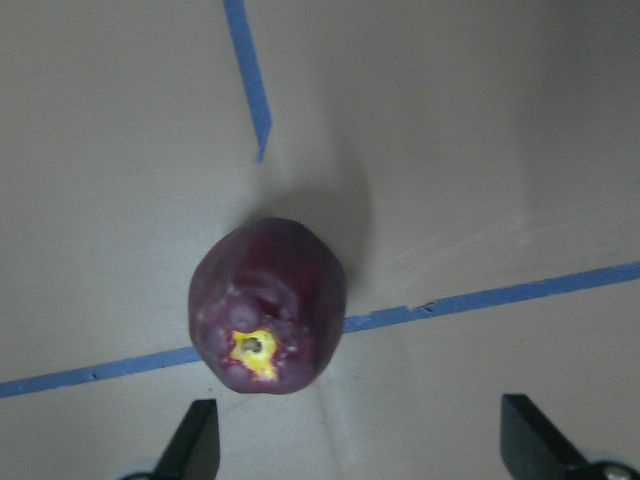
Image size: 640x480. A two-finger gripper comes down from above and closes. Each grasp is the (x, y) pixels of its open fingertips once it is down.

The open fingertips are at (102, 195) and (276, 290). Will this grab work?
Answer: No

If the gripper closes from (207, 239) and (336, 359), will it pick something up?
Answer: Yes

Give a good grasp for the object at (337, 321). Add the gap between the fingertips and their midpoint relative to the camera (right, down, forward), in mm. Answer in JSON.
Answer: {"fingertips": [[180, 263], [356, 341]], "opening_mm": 90, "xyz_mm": [-27, 31, 217]}

